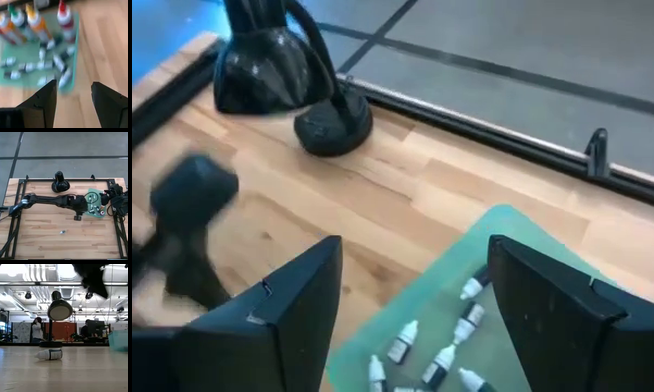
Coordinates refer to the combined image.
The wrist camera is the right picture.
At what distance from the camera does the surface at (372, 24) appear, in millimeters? around 2358 mm
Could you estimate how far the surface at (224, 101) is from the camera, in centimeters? around 35 cm
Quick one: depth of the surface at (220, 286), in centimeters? around 21 cm
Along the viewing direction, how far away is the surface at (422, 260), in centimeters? around 44 cm
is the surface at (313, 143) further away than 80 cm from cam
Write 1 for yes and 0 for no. 0
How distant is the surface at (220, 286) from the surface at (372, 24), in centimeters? around 246 cm
